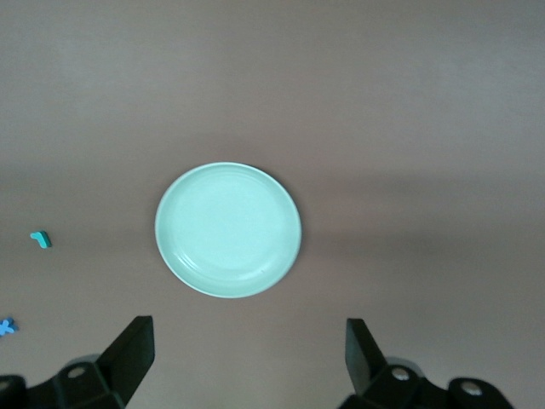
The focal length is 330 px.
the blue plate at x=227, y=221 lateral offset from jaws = 5 cm to the left
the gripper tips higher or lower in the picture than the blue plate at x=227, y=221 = lower
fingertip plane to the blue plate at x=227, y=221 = 31 cm
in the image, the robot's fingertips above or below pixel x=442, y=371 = above
